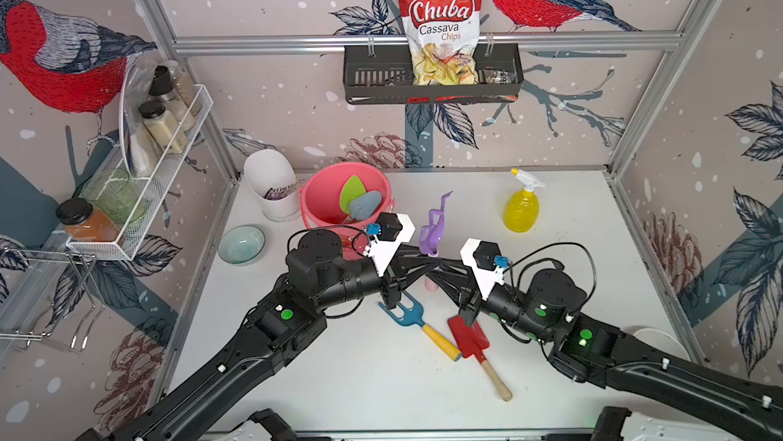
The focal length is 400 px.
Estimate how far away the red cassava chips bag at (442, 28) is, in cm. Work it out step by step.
Actual size ≈ 15.8 cm
Edge pixels: (404, 28), (479, 28)
Size in the image = 479 − 404 = 75 px
Depth = focal length × actual size ÷ size in the image = 400 × 15.8 ÷ 75 = 84.3 cm
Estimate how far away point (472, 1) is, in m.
0.82
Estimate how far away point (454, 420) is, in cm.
79.8
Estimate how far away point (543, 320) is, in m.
0.54
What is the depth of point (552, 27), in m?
0.97
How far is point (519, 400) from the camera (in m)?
0.81
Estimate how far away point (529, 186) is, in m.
0.99
